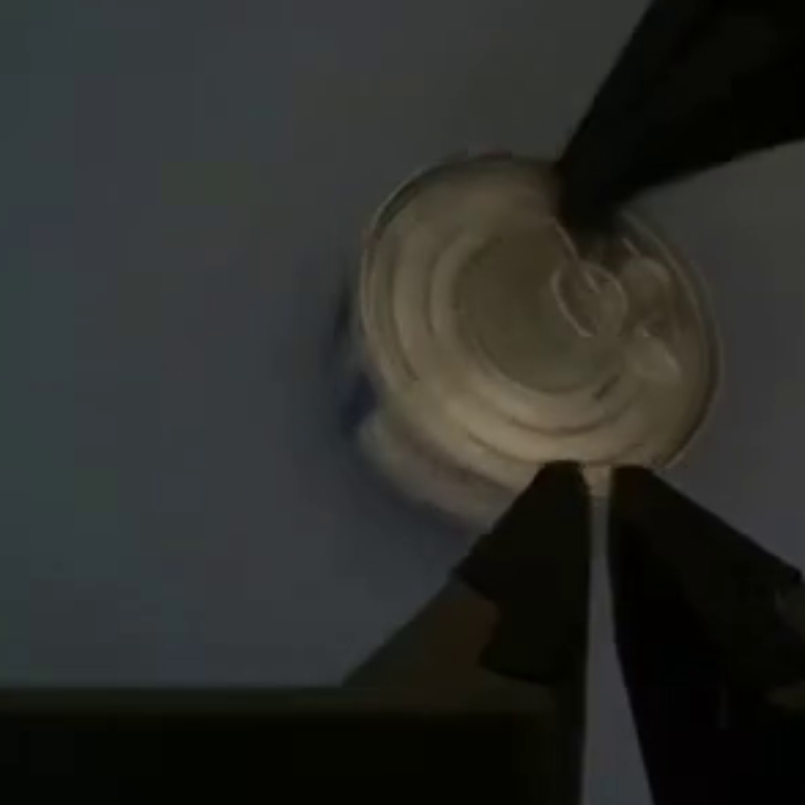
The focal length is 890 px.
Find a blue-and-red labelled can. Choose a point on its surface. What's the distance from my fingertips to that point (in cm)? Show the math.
Where the fingertips would meet: at (600, 510), depth ≈ 11.0 cm
Blue-and-red labelled can: at (527, 349), depth ≈ 19.1 cm
Ahead = object depth − fingertip depth = 19.1 − 11.0 = 8.1 cm
Right of the fingertips ≈ -0.8 cm
Down from the fingertips ≈ -2.0 cm
Straight-line distance = √(ahead² + right² + down²) = √(8.1² + (-0.8)² + (-2.0)²) = 8.4 cm
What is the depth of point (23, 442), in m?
0.180
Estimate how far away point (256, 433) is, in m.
0.198
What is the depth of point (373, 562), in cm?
19.5
